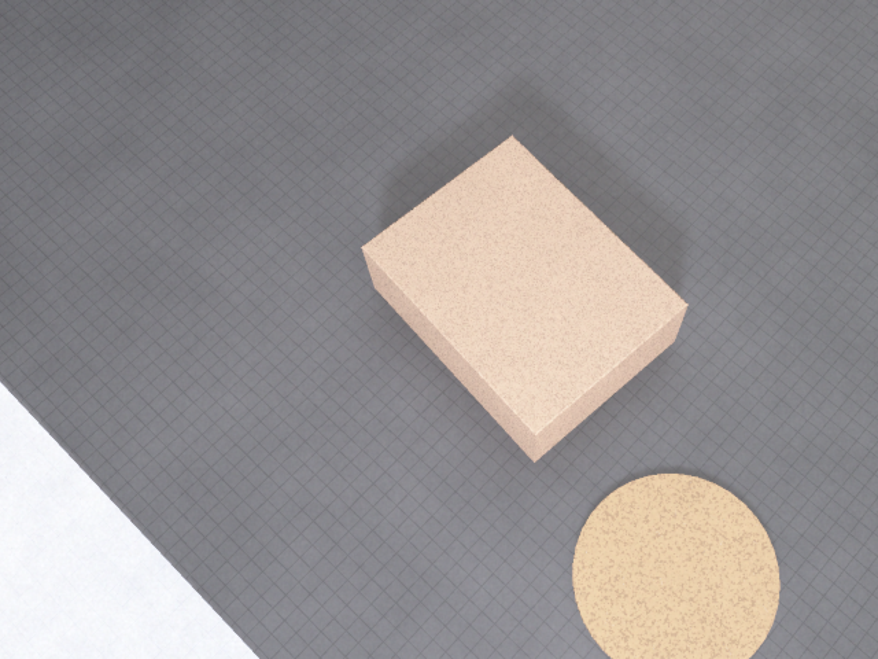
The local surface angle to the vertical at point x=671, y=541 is 90°.
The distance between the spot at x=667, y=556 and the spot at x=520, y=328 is 13.8 cm.
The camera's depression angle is 66°.
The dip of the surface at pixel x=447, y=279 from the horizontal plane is 0°.
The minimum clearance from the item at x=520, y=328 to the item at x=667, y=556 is 3.9 cm.
